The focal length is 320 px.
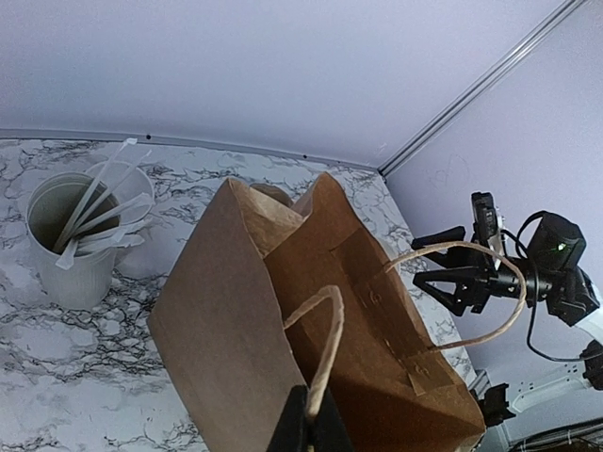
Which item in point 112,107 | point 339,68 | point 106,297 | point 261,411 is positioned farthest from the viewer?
point 339,68

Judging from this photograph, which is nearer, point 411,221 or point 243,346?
point 243,346

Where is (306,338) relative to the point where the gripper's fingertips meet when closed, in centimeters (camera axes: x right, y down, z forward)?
(-0.1, 3.6, 16.3)

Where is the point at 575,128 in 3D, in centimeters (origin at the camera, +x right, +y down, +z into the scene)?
(69.3, -26.7, 59.1)

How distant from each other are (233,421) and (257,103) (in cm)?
56.8

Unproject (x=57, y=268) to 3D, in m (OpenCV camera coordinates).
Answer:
(-0.244, 0.036, 0.245)

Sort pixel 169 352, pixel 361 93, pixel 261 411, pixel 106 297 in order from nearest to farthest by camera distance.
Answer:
pixel 261 411 < pixel 169 352 < pixel 106 297 < pixel 361 93

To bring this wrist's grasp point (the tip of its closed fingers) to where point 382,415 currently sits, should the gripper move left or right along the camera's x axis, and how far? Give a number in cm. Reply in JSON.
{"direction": "right", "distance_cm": 6.5}

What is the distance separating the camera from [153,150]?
0.54m

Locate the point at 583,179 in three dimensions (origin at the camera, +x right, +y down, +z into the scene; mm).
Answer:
(700, -133, 588)

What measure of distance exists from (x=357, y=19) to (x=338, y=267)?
1.621 feet

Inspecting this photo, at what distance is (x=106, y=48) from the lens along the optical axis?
368 mm

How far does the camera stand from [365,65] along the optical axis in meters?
0.61

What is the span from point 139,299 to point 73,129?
35.2cm

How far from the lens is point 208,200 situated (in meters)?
0.56

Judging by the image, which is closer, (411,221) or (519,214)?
(519,214)

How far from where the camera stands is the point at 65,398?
27.1 cm

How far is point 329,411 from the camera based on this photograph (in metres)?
0.07

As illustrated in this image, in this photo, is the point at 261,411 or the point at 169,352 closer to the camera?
the point at 261,411

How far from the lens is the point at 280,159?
2.436ft

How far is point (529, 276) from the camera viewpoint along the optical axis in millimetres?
348

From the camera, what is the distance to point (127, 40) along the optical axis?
37.3 cm

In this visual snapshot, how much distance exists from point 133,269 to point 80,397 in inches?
7.81

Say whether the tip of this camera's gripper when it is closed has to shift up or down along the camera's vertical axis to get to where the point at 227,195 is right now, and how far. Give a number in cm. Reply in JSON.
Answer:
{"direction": "up", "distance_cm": 7.6}

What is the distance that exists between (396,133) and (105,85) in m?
0.77

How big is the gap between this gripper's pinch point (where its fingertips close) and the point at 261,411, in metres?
0.13

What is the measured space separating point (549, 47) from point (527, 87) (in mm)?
147
